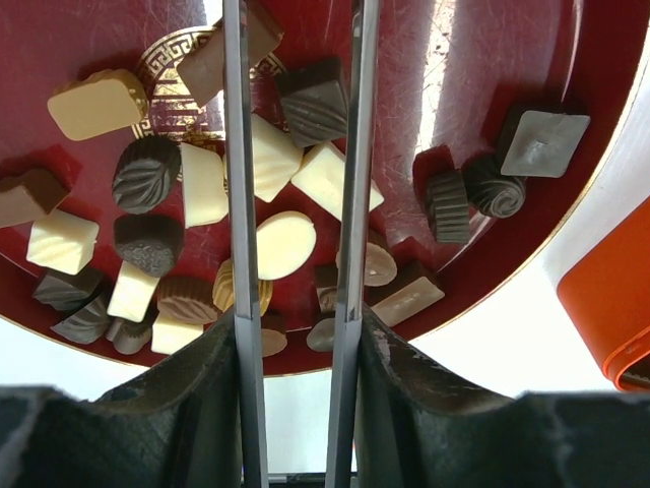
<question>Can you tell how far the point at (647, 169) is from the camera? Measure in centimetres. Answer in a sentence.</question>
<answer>The point at (647, 169) sits 20.6 centimeters from the camera.</answer>
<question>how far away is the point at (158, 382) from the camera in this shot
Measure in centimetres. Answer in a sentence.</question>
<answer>The depth of the point at (158, 382) is 7.4 centimeters.</answer>
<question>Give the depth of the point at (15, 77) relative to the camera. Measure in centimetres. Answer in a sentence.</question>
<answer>The point at (15, 77) lies at roughly 15.8 centimeters from the camera.</answer>
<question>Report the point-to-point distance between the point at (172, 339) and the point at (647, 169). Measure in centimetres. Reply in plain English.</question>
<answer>Straight-line distance, the point at (172, 339) to the point at (647, 169): 25.1 centimeters.</answer>
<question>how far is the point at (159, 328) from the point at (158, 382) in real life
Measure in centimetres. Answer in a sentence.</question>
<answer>The 3D distance between the point at (158, 382) and the point at (159, 328) comes to 17.2 centimeters.</answer>
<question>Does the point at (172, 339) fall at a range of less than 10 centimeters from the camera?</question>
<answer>No.</answer>
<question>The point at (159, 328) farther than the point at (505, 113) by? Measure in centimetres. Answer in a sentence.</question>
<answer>The depth of the point at (159, 328) exceeds that of the point at (505, 113) by 5.6 centimeters.</answer>
